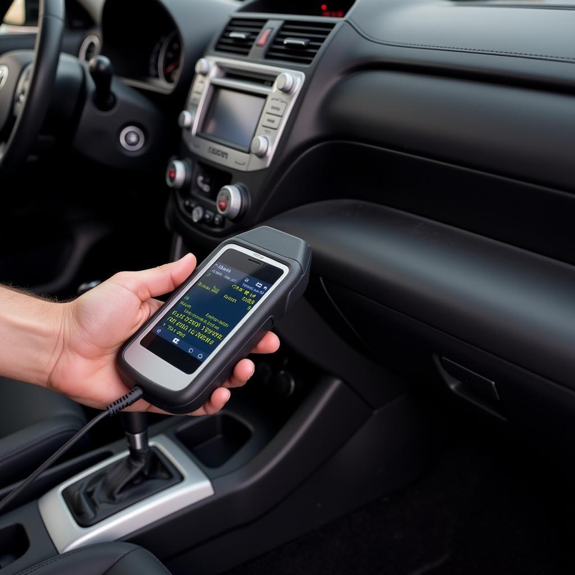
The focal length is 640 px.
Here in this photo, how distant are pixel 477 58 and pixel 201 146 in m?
0.55

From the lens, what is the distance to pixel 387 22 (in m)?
0.99

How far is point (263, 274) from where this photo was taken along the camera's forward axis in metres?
0.80

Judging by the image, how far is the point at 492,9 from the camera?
2.95 feet

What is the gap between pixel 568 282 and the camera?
732mm

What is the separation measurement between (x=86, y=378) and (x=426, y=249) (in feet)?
1.58

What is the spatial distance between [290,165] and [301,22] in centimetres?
26

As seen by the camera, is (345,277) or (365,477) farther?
(365,477)

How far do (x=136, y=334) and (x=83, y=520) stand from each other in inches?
12.7

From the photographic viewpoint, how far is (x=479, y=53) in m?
0.83

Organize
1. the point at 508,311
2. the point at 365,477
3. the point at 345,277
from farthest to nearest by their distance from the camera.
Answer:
1. the point at 365,477
2. the point at 345,277
3. the point at 508,311

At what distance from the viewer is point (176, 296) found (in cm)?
85

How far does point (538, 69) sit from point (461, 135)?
12 cm

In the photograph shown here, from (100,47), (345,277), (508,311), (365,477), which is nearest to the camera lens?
(508,311)

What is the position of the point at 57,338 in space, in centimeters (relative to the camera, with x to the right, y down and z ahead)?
(-30, 7, 83)

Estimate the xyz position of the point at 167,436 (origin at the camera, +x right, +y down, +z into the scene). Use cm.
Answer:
(-22, 27, 115)

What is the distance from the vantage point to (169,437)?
3.76ft

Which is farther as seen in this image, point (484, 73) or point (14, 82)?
point (14, 82)

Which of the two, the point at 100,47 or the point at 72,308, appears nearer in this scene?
the point at 72,308

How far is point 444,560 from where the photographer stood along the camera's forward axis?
1.29 meters

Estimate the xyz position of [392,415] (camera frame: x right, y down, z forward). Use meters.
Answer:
(0.21, 0.25, 1.26)

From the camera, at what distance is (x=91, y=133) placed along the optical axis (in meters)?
1.38

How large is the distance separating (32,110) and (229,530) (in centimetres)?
80
